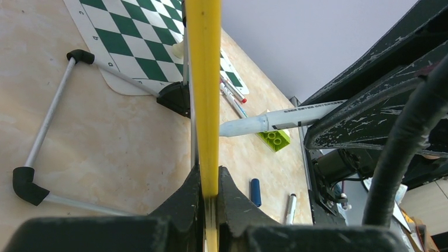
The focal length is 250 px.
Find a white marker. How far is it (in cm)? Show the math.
Position in the image: (301, 116)
Edge pixels: (281, 110), (284, 129)
Size in pixels = √((284 − 281)² + (129 − 110)²) = 19 px
Actual size ≈ 1.0 cm
Distance from the camera = focal length × actual size ÷ size in pixels = 250 × 1.0 ÷ 19 = 13.2 cm
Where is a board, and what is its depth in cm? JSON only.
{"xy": [130, 29], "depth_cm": 33.3}
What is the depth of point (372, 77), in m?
0.120
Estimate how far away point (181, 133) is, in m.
0.295
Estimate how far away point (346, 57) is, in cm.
69.3
